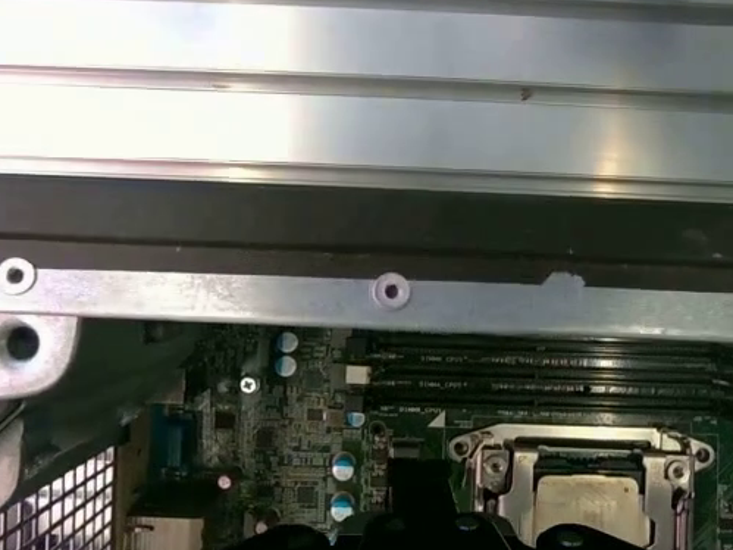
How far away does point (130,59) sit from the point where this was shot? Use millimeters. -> 253
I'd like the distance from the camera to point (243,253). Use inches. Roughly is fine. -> 3
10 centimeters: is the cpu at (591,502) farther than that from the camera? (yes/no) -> yes
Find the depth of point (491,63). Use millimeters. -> 254
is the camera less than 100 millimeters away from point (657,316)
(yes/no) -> yes
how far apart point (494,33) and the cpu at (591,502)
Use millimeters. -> 197
